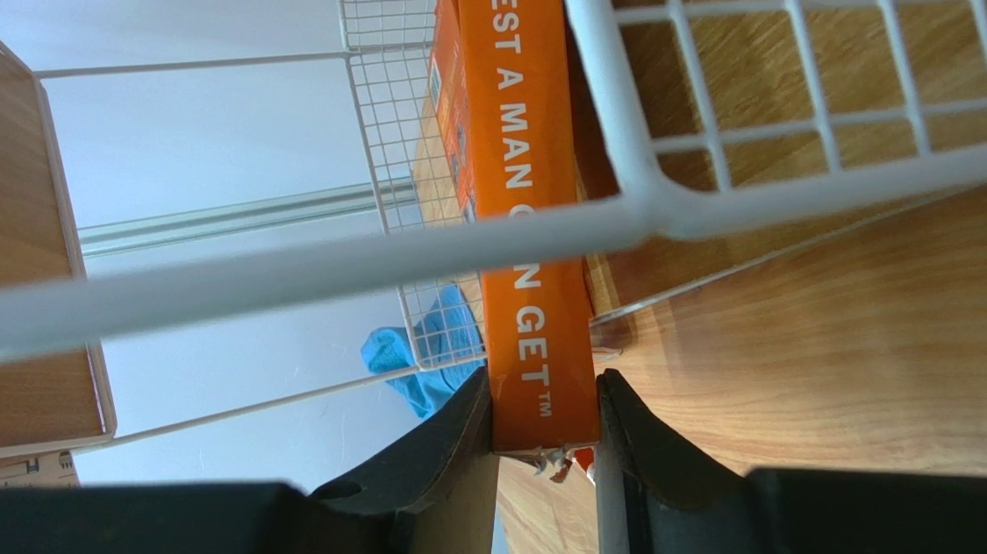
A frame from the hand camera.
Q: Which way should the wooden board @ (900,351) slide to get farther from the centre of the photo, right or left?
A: Right
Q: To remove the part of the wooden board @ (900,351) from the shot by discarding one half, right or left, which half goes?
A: Right
